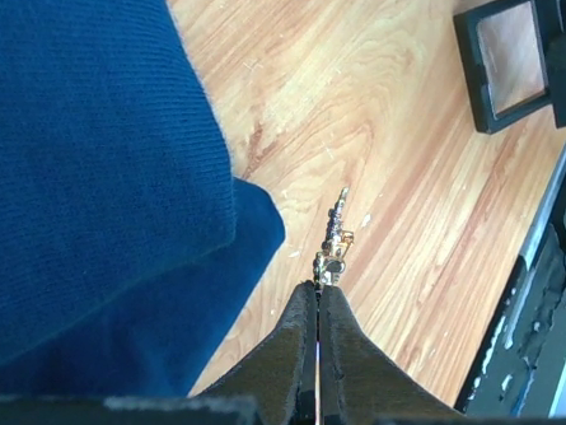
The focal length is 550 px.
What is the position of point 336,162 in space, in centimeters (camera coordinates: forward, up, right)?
(23.6, 2.1, 2.3)

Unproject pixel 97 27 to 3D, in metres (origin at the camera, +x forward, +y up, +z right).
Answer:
(0.066, 0.021, -0.021)

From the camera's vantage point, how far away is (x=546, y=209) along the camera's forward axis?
1.305 ft

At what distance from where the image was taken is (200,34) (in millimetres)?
188

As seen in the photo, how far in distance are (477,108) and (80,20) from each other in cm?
28.3

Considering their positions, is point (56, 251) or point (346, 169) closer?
point (56, 251)

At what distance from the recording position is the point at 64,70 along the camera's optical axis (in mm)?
63

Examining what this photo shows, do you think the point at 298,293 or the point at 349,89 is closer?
the point at 298,293

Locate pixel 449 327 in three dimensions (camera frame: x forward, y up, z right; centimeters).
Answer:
(30.4, -6.5, 9.5)

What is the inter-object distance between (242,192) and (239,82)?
0.144 feet

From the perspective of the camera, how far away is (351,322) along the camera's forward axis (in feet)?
0.37

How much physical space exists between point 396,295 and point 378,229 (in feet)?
0.12

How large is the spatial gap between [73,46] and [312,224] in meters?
0.17

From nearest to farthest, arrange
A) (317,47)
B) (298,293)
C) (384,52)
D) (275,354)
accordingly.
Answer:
(275,354)
(298,293)
(317,47)
(384,52)

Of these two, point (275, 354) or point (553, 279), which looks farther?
point (553, 279)

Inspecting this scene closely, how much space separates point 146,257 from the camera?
74 mm

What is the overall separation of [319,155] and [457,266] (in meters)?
0.13

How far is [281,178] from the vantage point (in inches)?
8.44

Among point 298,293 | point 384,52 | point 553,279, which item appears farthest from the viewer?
point 553,279

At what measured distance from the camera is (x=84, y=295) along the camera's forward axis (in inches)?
2.74

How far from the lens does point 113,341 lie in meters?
0.14

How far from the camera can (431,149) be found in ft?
0.94

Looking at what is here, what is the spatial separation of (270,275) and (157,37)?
146 millimetres
